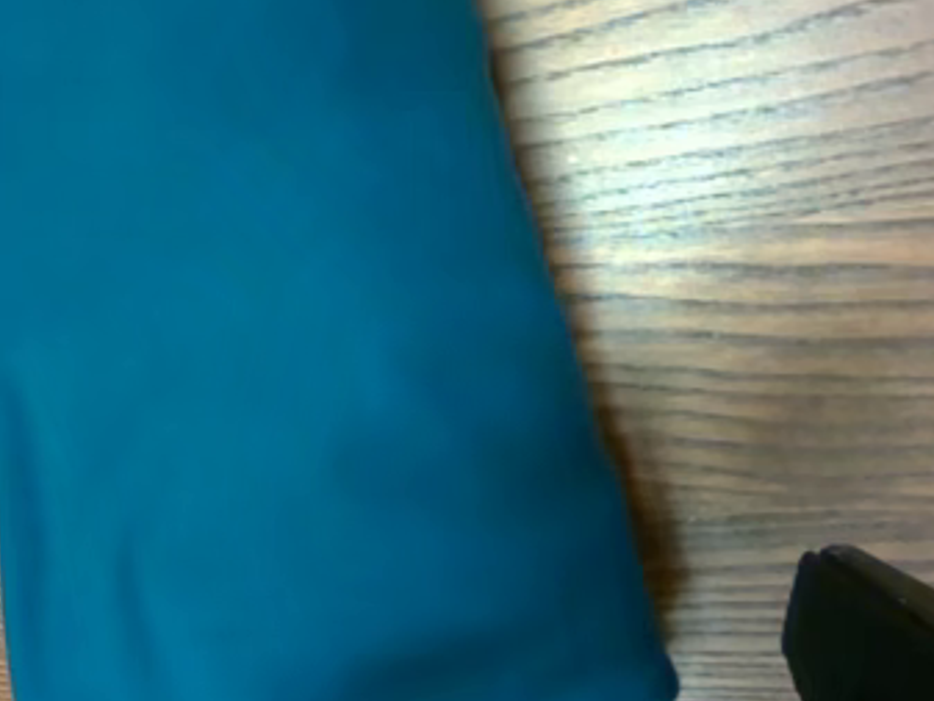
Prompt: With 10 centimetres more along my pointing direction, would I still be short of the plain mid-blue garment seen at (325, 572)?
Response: no

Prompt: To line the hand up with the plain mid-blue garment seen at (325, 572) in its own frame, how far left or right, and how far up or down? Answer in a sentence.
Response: The gripper should go 1.0 centimetres left and 7.6 centimetres down.

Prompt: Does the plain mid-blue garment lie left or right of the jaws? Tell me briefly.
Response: Left, no doubt.

